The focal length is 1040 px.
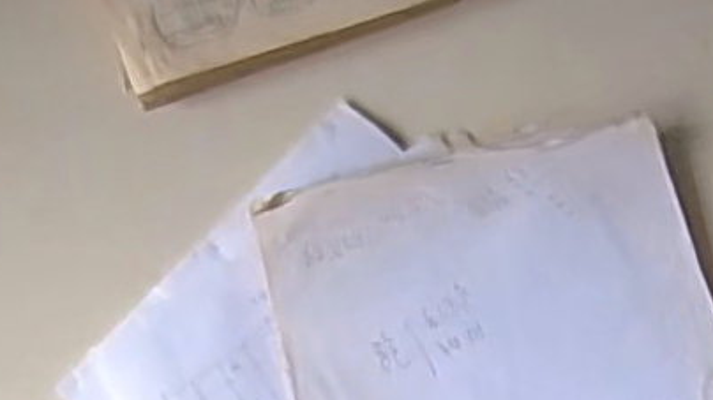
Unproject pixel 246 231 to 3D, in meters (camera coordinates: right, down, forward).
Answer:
(-0.055, 0.016, 0.514)

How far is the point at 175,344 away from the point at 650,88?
277 millimetres

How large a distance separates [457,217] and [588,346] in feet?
0.288

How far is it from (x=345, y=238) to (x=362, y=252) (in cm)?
1.1

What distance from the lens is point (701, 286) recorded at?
0.518 m

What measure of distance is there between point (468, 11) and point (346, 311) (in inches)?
7.03

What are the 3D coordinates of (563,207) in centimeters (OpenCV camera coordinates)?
(10.3, 0.3, 52.3)

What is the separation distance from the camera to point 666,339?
0.511 m

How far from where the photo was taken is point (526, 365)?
0.508 m

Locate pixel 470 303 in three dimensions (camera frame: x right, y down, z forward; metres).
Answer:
(0.055, 0.051, 0.512)

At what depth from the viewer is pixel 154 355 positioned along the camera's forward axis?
0.500 m

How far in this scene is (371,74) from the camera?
553mm

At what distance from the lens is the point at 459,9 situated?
22.10 inches

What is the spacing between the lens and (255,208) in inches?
20.12

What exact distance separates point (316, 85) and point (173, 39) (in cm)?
8.0

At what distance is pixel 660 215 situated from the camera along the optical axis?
523 millimetres

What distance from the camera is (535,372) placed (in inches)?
19.96

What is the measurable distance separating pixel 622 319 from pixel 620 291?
1.4 cm
